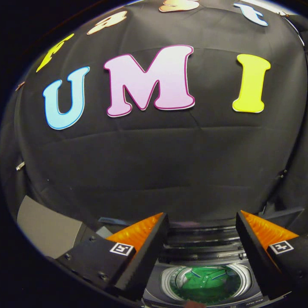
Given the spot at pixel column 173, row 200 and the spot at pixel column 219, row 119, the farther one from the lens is the spot at pixel column 173, row 200.
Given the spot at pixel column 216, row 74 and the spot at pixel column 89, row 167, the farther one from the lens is the spot at pixel column 89, row 167.
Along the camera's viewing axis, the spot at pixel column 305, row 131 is 380 millimeters out.
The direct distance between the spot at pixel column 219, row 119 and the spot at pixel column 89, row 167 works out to 683 millimeters.
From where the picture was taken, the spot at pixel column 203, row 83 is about 442 millimeters away.
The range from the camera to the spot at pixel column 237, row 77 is 400 millimeters.
